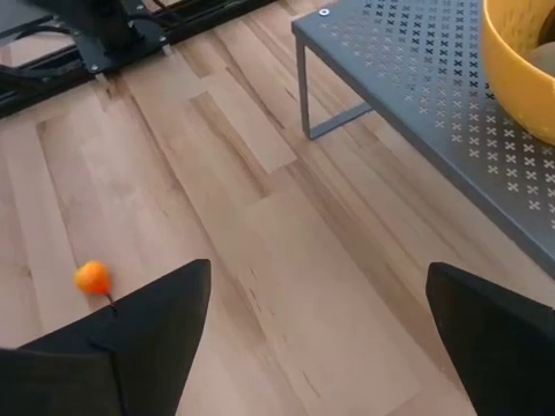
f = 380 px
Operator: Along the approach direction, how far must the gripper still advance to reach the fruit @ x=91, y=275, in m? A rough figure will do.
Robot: 0.22 m
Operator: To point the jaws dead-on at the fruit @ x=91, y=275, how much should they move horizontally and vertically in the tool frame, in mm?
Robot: 206 mm left and 132 mm down
